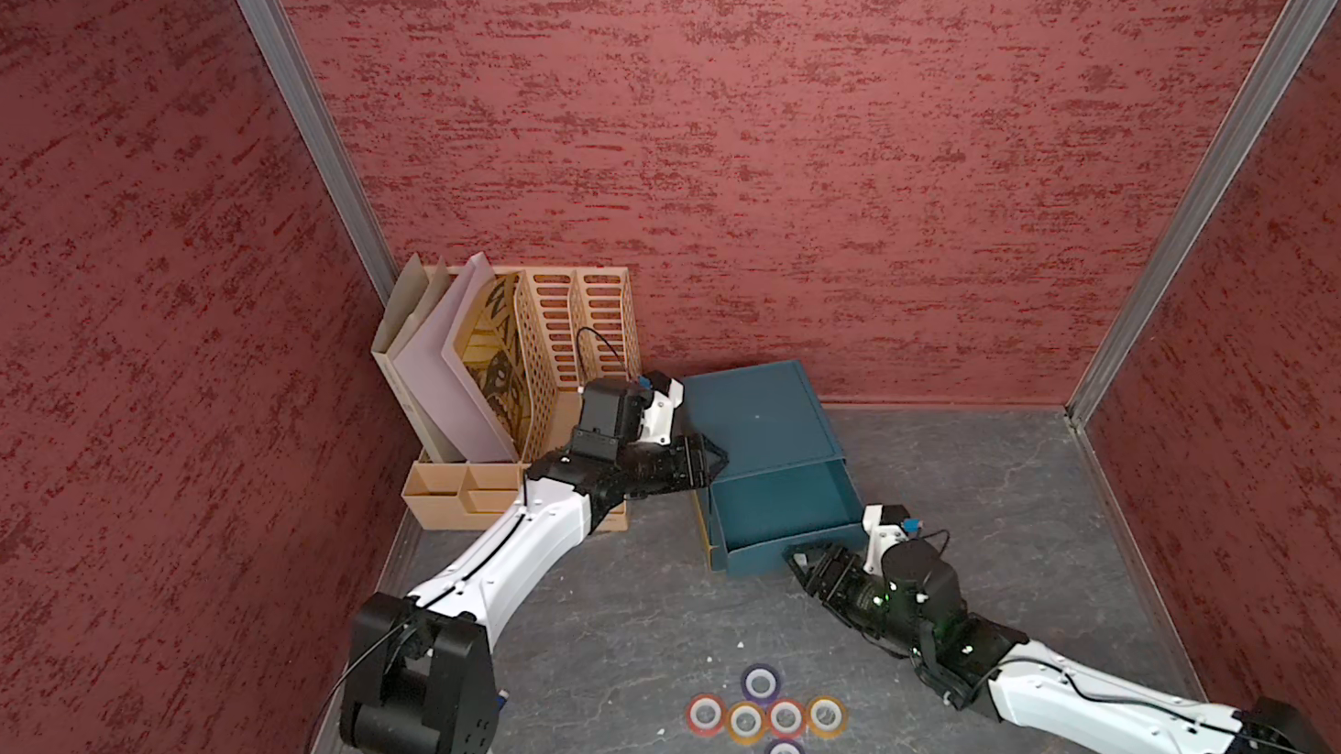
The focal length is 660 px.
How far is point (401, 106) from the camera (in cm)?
86.3
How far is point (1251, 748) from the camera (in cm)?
46.8
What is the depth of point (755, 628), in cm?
95.7
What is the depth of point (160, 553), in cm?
65.0
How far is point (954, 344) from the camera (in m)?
1.170
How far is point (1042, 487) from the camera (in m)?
1.126
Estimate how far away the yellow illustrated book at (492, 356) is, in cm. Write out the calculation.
True span ≈ 22.5 cm
Endpoints: (484, 282), (500, 430)
Span in pixels = sqrt((500 - 484)^2 + (430 - 282)^2) = 149 px
Distance = focal length * true span / span in pixels = 660 * 22.5 / 149 = 99.7 cm
